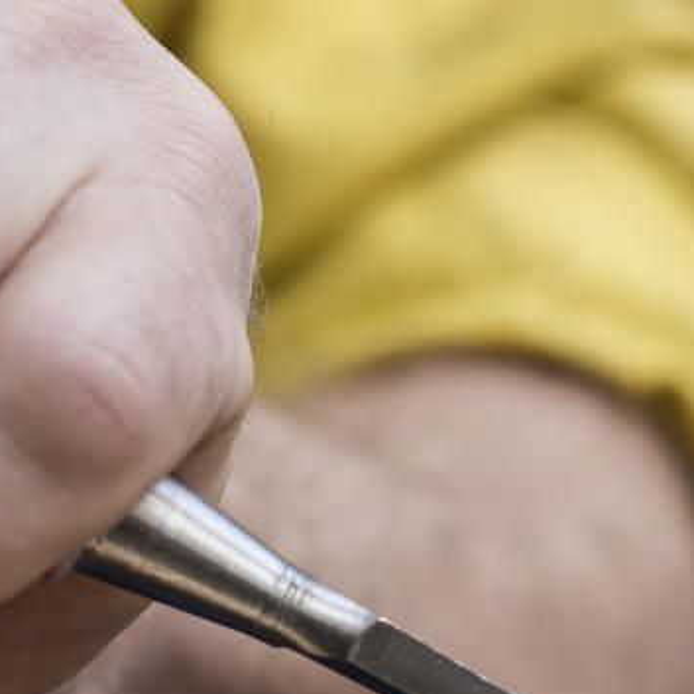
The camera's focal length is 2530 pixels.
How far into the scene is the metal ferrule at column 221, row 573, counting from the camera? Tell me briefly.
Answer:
Looks like 23.8 cm.
